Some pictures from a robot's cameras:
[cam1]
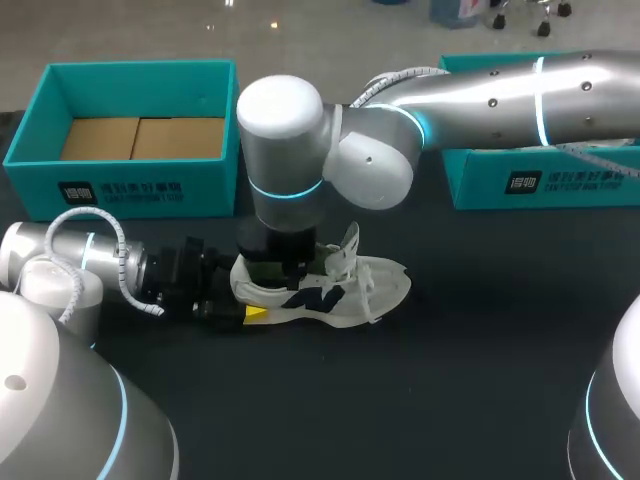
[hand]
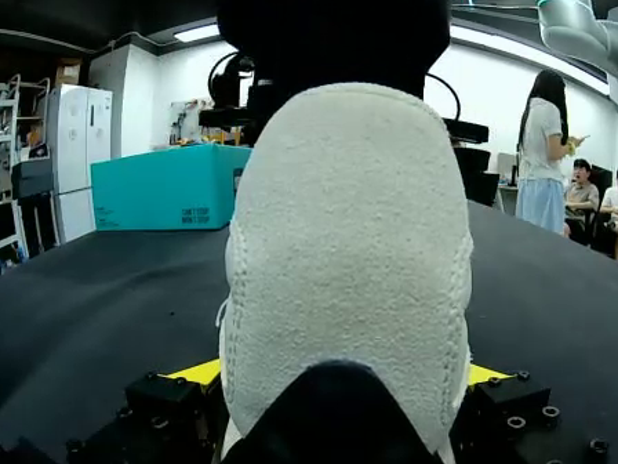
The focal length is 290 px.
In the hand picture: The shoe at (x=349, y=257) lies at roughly 6.2 centimetres from the camera.
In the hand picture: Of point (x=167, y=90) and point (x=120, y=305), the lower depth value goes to point (x=120, y=305).
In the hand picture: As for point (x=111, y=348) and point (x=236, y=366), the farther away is point (x=111, y=348).
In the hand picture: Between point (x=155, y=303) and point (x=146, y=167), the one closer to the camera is point (x=155, y=303).
